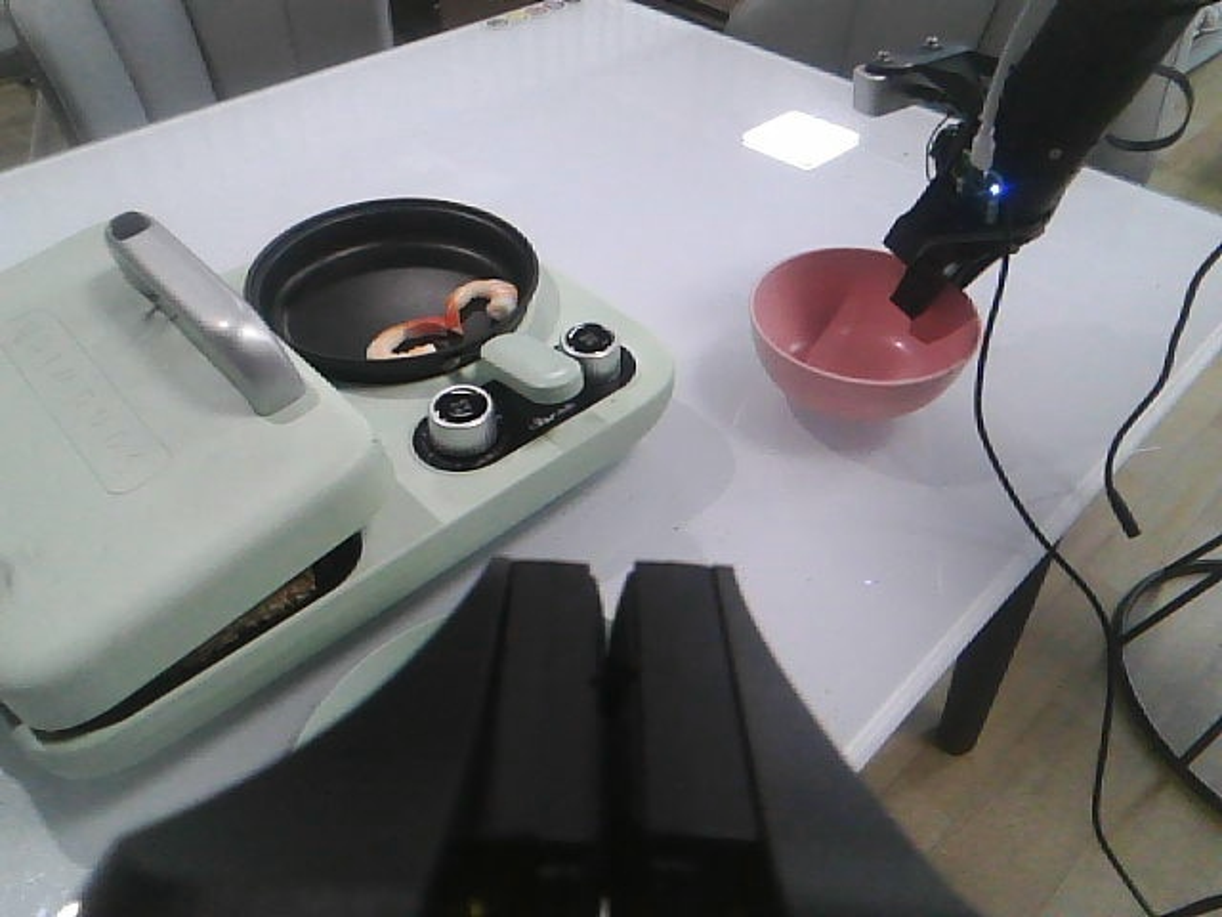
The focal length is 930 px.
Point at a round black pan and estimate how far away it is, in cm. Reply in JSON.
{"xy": [371, 266], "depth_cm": 59.6}
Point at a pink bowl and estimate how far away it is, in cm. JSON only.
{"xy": [837, 344], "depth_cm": 61.1}
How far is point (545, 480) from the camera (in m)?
0.469
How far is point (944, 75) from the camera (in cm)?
48.8
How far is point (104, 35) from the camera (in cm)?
115.8
